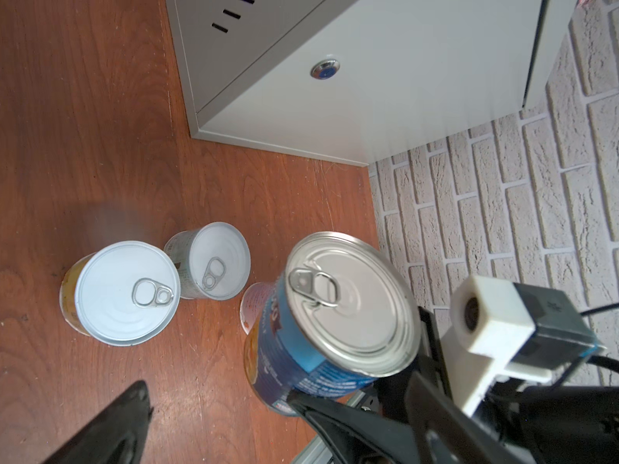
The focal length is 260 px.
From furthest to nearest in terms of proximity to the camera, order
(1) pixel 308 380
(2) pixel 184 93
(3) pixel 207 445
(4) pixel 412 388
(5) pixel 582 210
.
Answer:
(5) pixel 582 210
(2) pixel 184 93
(3) pixel 207 445
(1) pixel 308 380
(4) pixel 412 388

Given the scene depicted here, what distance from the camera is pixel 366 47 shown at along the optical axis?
242 mm

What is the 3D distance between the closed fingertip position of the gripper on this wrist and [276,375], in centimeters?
6.5

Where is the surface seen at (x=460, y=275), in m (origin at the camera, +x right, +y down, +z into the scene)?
(0.378, 0.106, 0.712)

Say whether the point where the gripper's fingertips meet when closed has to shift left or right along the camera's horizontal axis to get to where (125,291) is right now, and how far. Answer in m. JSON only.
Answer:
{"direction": "left", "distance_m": 0.130}

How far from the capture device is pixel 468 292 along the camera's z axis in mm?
155

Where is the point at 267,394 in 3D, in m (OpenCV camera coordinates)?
(-0.028, 0.098, 0.162)

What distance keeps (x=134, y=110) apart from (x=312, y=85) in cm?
19.4

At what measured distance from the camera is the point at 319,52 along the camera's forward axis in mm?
230

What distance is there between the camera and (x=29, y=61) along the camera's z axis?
200 millimetres

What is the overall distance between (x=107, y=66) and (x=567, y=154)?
802 mm

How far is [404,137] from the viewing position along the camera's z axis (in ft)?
1.85

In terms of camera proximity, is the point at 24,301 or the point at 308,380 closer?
the point at 308,380

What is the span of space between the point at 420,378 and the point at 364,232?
2.034ft

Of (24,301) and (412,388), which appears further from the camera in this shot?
(24,301)

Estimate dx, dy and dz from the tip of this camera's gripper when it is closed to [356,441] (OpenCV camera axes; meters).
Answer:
(0.039, 0.064, 0.066)

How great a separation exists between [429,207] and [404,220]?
0.226 feet

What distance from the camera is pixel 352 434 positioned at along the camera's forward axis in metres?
0.15

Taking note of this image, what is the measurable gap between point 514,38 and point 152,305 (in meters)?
0.42

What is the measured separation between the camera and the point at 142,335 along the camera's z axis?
0.19 m

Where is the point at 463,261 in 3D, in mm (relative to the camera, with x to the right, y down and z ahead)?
(382, 71, 707)

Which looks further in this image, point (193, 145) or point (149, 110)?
point (193, 145)

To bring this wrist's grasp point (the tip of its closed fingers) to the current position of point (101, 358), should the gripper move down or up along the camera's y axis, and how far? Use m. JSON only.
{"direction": "down", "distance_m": 0.051}

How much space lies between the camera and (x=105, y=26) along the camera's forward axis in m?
0.26

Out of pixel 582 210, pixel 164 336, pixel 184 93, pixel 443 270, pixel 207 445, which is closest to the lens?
pixel 164 336

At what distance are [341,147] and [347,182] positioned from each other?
0.14 m

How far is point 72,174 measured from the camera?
212 millimetres
